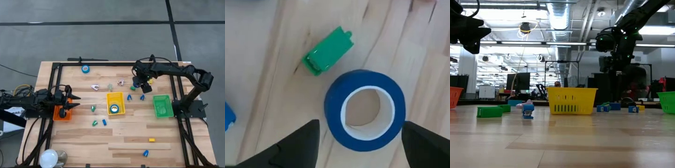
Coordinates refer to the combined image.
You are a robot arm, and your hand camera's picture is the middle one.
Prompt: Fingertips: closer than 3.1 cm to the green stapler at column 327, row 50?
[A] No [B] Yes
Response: A

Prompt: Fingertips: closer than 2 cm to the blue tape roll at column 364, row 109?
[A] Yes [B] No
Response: B

